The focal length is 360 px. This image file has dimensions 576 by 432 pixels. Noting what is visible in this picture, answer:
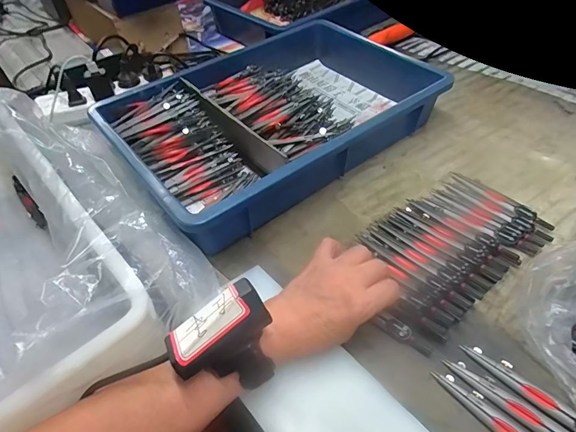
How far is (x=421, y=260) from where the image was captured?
36.9 centimetres

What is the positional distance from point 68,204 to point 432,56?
2.176 feet

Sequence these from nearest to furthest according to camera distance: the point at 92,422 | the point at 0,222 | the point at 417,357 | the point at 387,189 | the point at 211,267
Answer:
the point at 92,422 < the point at 417,357 < the point at 211,267 < the point at 387,189 < the point at 0,222

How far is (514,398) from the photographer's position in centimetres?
28.9

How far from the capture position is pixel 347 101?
1.974 ft

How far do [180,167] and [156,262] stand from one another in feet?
0.668

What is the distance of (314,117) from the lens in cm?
46.9

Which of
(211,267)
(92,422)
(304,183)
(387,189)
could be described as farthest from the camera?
(387,189)

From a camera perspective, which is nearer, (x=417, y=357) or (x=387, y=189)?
(x=417, y=357)

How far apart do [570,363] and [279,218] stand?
1.004 ft

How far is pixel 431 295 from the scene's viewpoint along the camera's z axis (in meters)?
0.333

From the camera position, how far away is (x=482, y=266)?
0.355 metres

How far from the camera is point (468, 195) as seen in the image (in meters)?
0.449

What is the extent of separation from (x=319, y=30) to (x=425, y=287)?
505mm

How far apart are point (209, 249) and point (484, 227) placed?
0.304 meters

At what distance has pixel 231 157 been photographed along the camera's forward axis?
1.600 ft

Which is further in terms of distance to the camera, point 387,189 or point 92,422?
point 387,189

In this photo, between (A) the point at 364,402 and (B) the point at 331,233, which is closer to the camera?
(A) the point at 364,402

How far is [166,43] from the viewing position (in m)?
0.708

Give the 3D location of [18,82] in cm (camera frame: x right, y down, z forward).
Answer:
(-51.6, -25.5, 68.8)

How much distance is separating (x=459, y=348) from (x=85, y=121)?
0.618 m

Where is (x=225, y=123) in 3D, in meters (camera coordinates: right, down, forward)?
(-0.088, -0.130, 0.504)

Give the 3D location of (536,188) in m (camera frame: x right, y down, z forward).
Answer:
(0.317, -0.036, 0.459)
